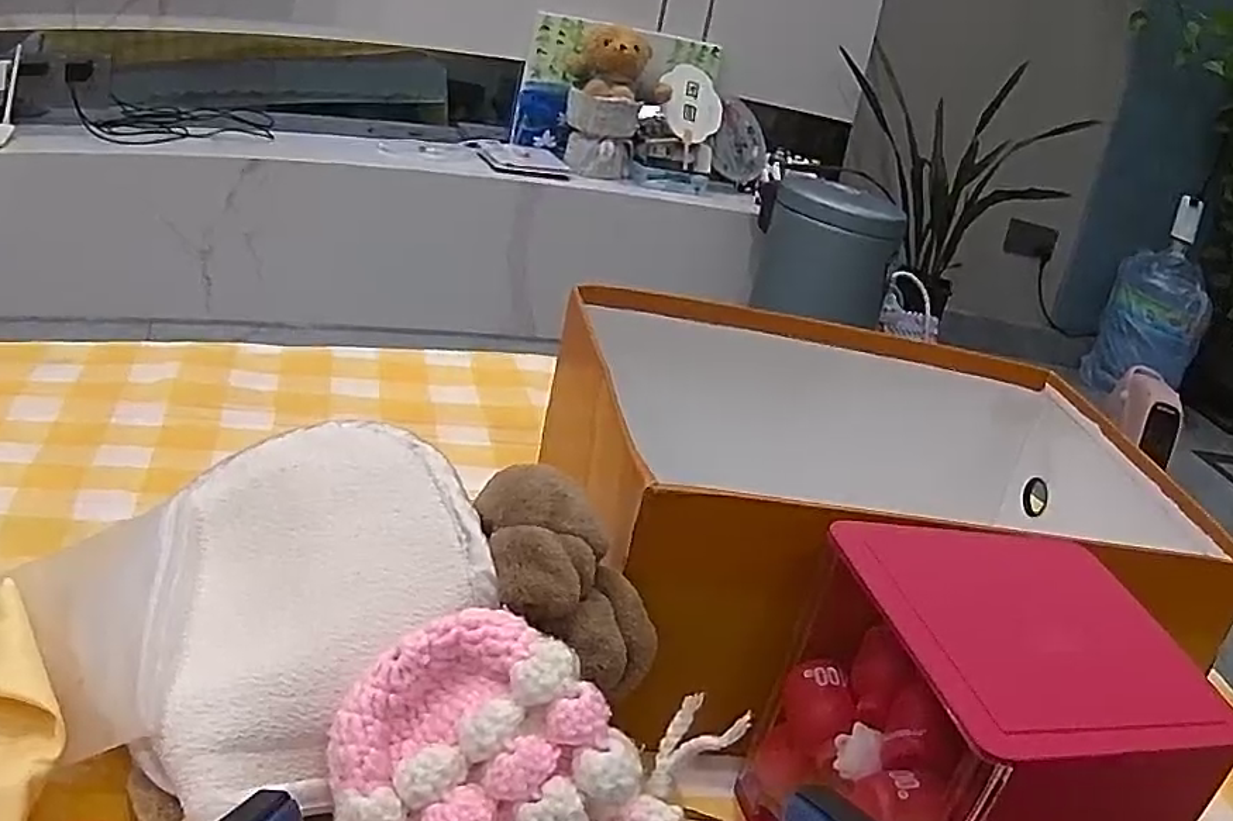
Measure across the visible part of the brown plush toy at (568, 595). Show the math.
Real span ≈ 7.9 cm
Endpoints: (503, 469), (619, 693)
Span in pixels = √((619 - 503)² + (693 - 469)²) = 252 px
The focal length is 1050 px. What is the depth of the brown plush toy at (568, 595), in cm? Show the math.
Depth = focal length × real span / span in pixels = 1050 × 7.9 / 252 = 32.9 cm
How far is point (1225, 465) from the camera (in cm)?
218.1
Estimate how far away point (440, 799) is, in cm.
27.4
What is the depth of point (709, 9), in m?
1.876
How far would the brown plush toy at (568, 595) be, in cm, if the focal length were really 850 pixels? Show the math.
Depth = focal length × real span / span in pixels = 850 × 7.9 / 252 = 26.6 cm
